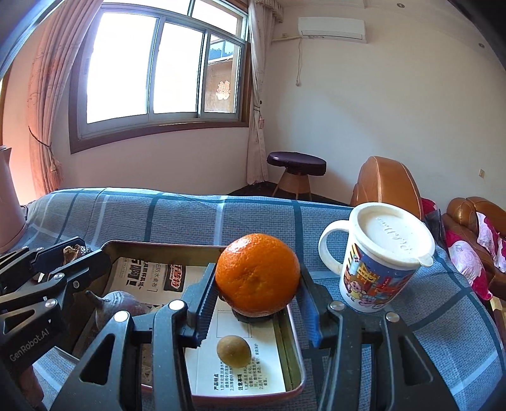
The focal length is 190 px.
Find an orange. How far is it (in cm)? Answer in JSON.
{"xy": [258, 273], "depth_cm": 9.0}
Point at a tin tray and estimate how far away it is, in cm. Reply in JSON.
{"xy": [294, 354], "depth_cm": 10.8}
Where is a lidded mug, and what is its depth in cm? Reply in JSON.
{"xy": [379, 262], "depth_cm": 13.6}
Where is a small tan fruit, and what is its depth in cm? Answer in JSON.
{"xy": [234, 351], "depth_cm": 12.2}
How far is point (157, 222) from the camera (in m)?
0.251
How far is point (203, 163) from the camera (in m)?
1.710
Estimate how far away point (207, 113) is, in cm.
161.0
